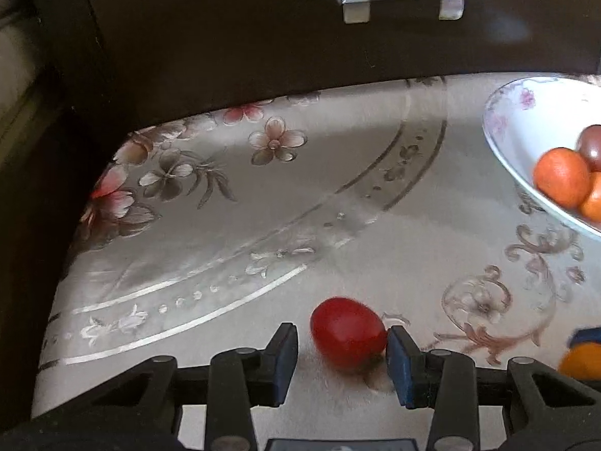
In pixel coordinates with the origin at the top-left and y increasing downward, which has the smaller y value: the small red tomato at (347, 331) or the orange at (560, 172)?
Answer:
the orange
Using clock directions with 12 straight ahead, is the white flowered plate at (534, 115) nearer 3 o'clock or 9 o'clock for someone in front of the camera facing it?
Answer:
9 o'clock
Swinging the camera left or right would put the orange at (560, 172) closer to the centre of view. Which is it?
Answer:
right
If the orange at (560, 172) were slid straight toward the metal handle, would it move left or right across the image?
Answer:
left
